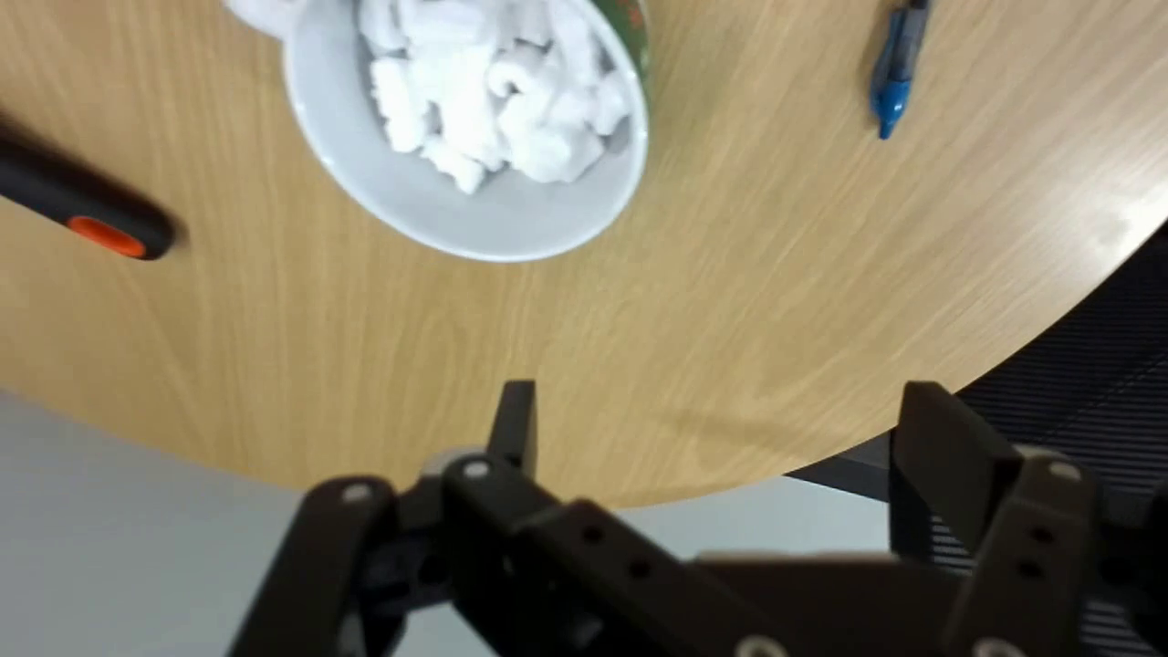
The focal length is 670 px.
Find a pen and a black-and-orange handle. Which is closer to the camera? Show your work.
Pen: at (899, 73), depth ≈ 26.9 cm
Black-and-orange handle: at (83, 203), depth ≈ 36.2 cm
Compare the depths: 26.9 < 36.2
Closer to the camera: pen
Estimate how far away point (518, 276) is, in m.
0.395
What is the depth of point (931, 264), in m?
0.348
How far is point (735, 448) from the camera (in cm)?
49.2
